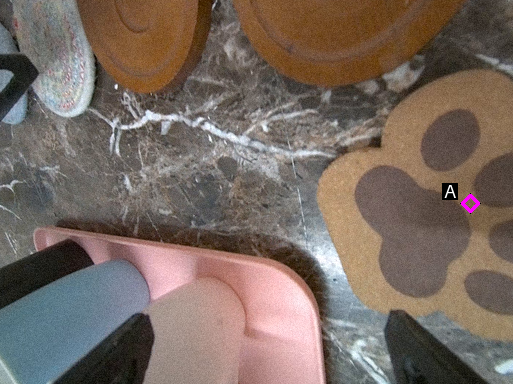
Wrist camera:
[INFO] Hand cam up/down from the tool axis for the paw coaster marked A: Up.
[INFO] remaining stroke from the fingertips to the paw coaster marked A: 0.03 metres.
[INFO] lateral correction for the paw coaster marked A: Right by 0.09 metres.
